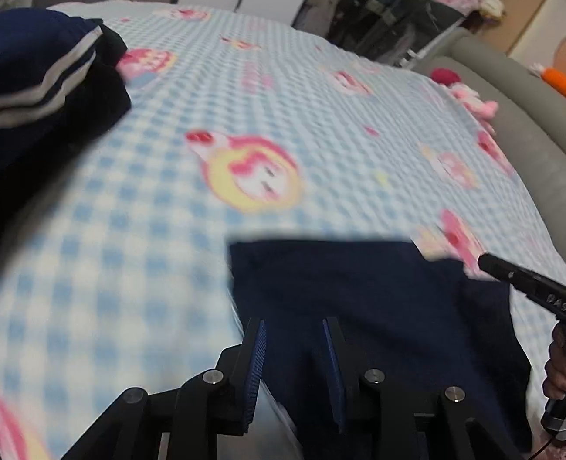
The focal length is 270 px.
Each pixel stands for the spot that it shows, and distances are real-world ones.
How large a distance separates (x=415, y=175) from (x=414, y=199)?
0.292 feet

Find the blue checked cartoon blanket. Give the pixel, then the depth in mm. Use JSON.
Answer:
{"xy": [193, 228], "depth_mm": 185}

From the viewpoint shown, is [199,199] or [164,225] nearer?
[164,225]

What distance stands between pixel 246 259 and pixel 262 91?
34.8cm

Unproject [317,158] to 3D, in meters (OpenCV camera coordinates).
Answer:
(0.041, -0.088, 0.318)

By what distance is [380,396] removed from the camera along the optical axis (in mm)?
60

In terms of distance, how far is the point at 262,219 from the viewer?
216 mm

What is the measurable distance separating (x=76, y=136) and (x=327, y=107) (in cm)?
41.8

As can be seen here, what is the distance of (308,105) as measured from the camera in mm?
439

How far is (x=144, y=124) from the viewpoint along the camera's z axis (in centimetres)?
23.9

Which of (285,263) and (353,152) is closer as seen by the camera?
(285,263)

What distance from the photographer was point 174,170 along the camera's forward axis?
213 millimetres

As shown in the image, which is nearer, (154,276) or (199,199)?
(154,276)

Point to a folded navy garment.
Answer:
[367,298]

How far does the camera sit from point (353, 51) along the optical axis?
1.69 metres

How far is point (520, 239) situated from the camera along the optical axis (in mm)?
427

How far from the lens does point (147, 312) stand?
13.4 centimetres

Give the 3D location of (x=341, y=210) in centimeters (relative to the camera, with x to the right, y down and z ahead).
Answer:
(5.9, -2.0, 26.8)

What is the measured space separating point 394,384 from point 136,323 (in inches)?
5.17
